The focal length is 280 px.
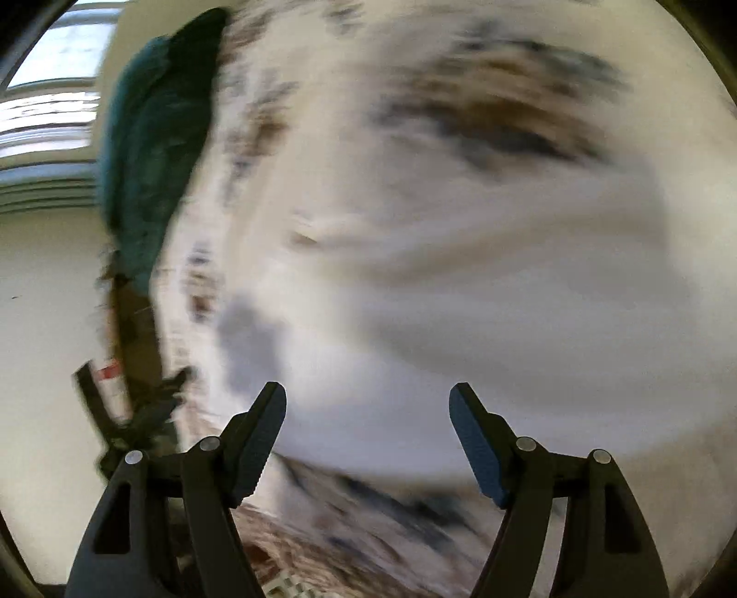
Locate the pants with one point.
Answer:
(461, 331)

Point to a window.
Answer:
[46, 101]

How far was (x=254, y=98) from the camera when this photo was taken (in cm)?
15.0
